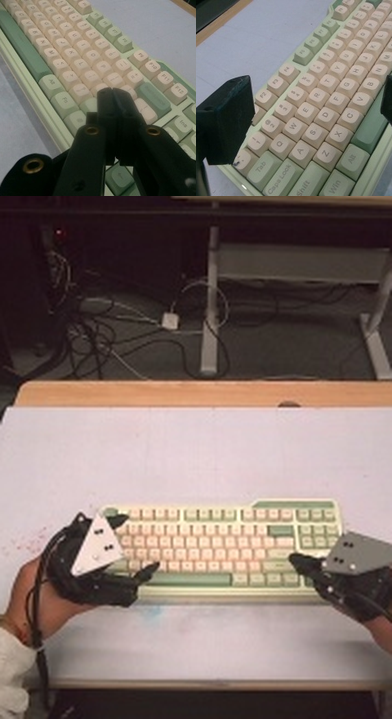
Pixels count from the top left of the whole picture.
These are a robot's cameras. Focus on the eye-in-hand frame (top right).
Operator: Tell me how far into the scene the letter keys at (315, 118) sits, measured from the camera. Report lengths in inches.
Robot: 6.3
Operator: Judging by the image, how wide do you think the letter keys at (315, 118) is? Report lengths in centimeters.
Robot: 1.6
